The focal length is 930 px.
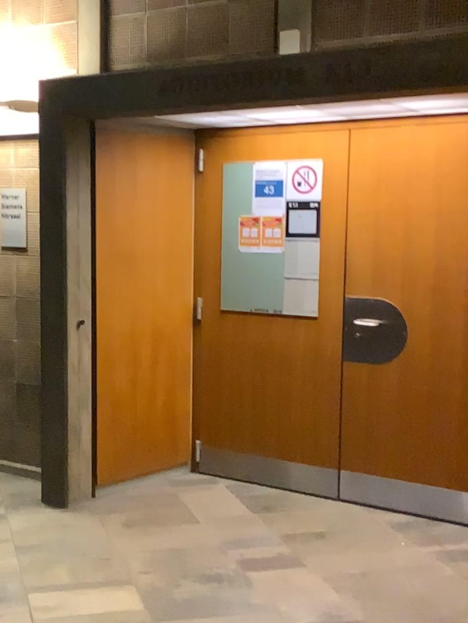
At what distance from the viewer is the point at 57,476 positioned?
4.92 m

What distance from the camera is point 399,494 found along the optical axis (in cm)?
496

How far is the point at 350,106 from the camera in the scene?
3991 millimetres

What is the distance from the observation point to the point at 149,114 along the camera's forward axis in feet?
14.6

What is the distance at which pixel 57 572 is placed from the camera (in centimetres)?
390

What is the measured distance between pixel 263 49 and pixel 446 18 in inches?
34.8

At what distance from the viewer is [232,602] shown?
369 centimetres

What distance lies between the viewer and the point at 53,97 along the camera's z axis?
4783 mm

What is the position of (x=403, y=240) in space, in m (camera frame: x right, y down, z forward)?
(0.87, -0.36, 4.86)

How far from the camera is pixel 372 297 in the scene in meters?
4.98

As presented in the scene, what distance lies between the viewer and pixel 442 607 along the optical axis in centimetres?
372

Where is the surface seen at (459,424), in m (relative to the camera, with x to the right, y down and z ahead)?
(1.15, 0.58, 4.79)

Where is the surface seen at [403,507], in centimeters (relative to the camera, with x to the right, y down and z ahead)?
(88, 103, 489)
